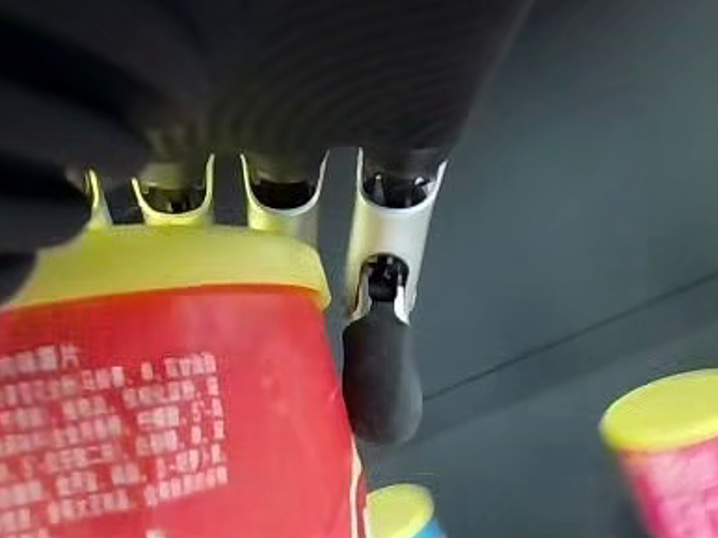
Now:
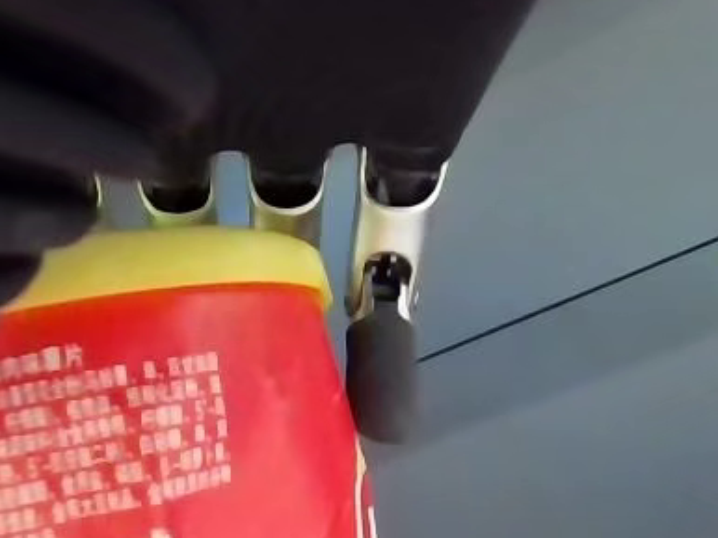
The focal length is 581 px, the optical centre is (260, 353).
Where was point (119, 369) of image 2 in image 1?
moved
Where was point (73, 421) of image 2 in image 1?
moved
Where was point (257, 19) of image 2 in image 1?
on the gripper
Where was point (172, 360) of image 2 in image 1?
moved
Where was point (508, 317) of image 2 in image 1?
hidden
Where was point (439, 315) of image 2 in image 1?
hidden
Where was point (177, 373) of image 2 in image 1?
moved
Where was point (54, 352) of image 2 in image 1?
moved
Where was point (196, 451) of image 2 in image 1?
moved
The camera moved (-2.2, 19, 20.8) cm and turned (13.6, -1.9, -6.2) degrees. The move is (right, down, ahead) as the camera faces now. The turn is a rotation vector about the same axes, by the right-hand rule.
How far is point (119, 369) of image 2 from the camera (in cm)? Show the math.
In image 1: it moved, so can't triangulate
Depth ≈ 7.9 cm
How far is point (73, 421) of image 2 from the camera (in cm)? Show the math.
In image 1: it moved, so can't triangulate
Depth ≈ 7.9 cm
